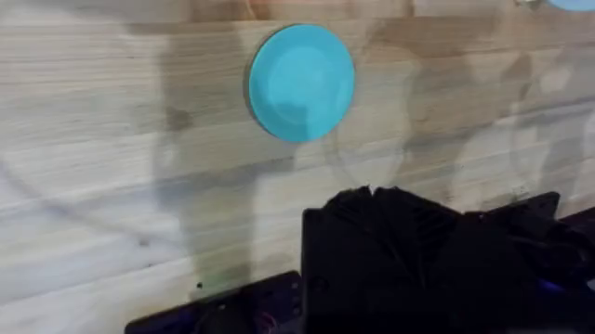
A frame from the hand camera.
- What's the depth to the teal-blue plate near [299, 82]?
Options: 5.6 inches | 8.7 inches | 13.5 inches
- 13.5 inches
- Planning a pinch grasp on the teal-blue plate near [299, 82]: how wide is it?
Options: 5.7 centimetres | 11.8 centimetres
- 11.8 centimetres
